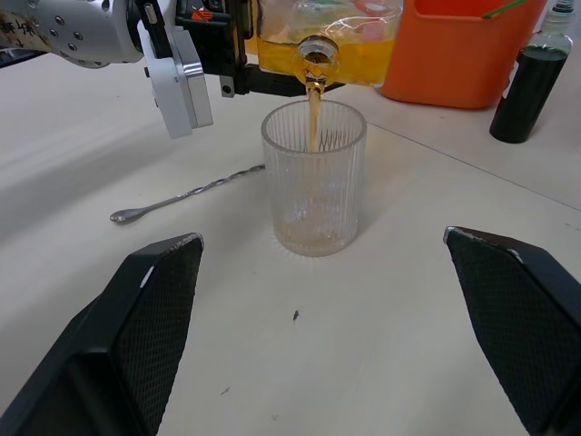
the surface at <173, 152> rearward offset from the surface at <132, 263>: 31 cm.
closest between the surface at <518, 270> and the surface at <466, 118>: The surface at <518, 270>.
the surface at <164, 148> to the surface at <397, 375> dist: 31 cm.
